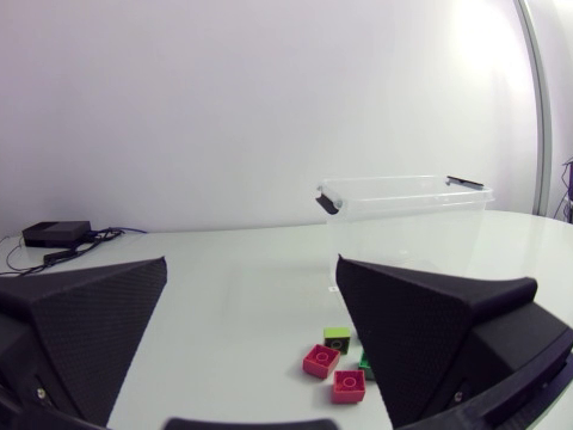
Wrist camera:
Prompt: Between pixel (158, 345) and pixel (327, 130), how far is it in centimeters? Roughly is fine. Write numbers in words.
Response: sixty-nine centimetres

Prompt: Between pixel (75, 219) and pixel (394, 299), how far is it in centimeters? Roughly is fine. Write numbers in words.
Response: ninety-nine centimetres

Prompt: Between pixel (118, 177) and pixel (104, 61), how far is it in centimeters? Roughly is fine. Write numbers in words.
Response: thirty-eight centimetres

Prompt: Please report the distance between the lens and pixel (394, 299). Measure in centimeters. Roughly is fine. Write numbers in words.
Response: seven centimetres

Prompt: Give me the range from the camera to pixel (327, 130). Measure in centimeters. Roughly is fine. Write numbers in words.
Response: seventy-six centimetres

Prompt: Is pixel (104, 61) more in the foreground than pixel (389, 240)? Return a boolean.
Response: false

